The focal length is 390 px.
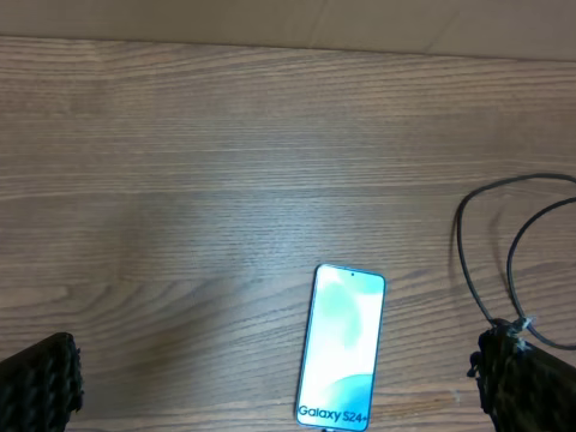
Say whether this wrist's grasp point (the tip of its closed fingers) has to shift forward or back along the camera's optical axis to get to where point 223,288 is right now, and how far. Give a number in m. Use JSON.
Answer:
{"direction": "forward", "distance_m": 0.292}

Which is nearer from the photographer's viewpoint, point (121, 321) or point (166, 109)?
point (121, 321)

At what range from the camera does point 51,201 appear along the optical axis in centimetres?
36.6

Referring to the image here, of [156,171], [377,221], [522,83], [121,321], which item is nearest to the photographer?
[121,321]

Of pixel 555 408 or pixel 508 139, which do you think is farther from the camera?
pixel 508 139

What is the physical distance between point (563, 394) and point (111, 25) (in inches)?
17.48

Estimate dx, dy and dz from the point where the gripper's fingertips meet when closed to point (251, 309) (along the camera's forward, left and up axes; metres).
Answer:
(0.295, 0.031, -0.059)

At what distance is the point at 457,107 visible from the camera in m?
0.475

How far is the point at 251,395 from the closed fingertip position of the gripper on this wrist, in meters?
0.318

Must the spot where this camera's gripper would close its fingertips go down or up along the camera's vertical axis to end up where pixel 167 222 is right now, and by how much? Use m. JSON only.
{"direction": "up", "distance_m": 0.027}

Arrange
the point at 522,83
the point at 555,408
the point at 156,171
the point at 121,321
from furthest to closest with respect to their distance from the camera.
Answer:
the point at 522,83, the point at 156,171, the point at 121,321, the point at 555,408

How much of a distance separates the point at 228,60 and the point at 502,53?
0.336 meters

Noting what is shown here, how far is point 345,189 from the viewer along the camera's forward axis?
16.91 inches

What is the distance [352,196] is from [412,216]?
0.238 feet

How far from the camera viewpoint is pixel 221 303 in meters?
0.385

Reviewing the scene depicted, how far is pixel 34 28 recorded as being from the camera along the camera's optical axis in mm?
374

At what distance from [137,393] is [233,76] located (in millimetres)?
335

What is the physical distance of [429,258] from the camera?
0.438 meters

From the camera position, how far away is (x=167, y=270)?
14.91 inches

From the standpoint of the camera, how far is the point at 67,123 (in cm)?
37.9

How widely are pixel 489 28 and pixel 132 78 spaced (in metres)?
0.391

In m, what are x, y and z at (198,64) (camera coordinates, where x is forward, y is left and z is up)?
(0.416, 0.097, 0.164)

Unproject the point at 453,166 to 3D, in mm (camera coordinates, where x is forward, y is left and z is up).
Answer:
(461, -190, 58)

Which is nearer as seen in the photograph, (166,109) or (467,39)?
(166,109)

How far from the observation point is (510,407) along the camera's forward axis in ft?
0.290

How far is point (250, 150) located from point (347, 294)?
181 mm

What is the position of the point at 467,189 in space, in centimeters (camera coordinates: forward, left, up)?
(46.1, -20.7, 3.1)
